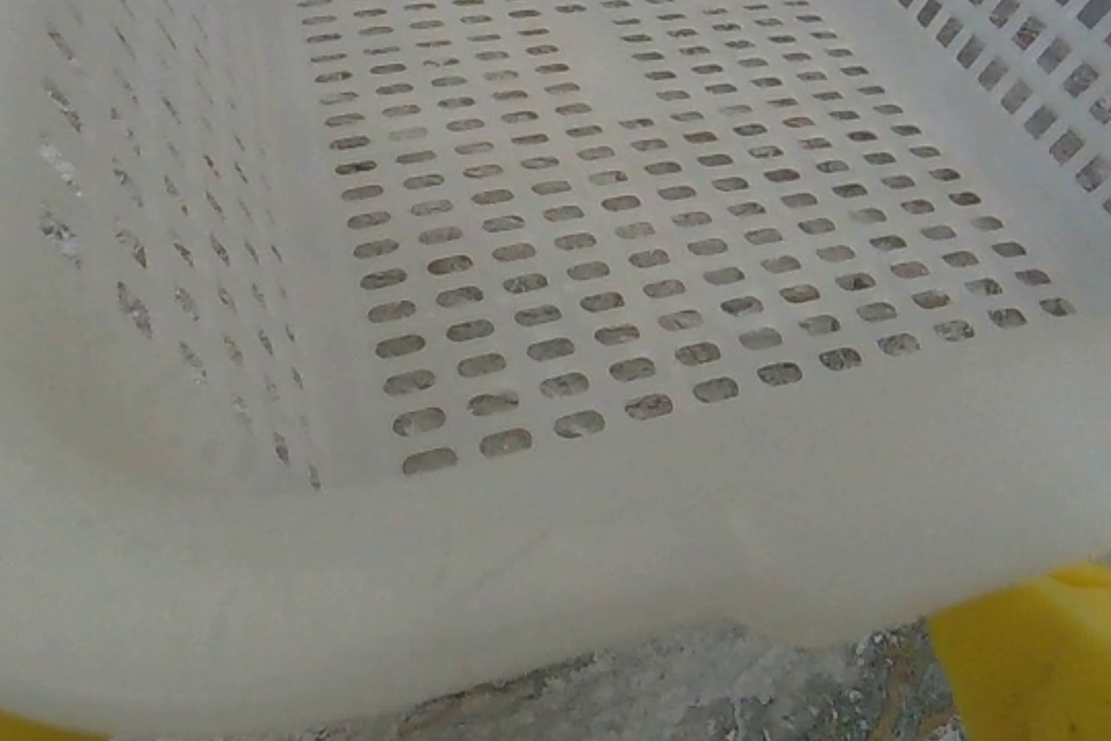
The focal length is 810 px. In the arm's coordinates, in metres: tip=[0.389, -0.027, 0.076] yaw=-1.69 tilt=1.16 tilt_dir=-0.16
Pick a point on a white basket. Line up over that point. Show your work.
White basket: pixel (472, 233)
Going straight down, the gripper lands at: (511, 711)
Offset right in the image ≈ -0.010 m
Offset up in the image ≈ 0.103 m
Image right, in the arm's axes = (cos(yaw), sin(yaw)) = (cos(-1.69), sin(-1.69)) = (-0.119, -0.993)
Image up, in the arm's axes = (-sin(yaw), cos(yaw)) = (0.993, -0.119)
Move = offset right × image right + offset up × image up = -0.010 × (-0.119, -0.993) + 0.103 × (0.993, -0.119) = (0.103, -0.002) m
Target = tip + move = (0.389, -0.027) + (0.103, -0.002) = (0.492, -0.029) m
Length of the move = √(0.103² + (-0.002)²) = 0.103 m
Lined up before the move (within 0.02 m)? 0.103 ≥ 0.02, so no
